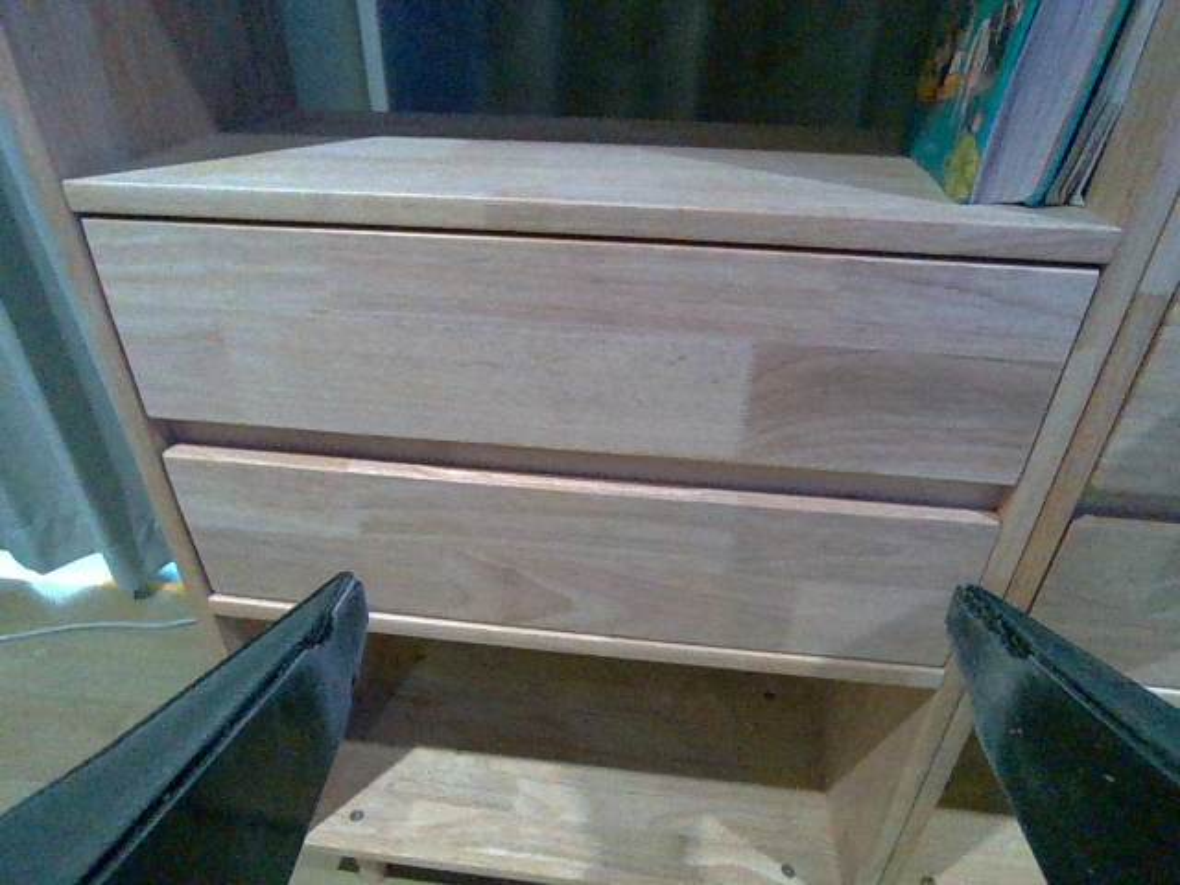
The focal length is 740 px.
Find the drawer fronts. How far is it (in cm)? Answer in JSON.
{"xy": [590, 353], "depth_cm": 41.7}
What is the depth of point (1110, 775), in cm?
7.4
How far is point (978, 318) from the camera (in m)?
0.380
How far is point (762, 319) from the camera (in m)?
0.394
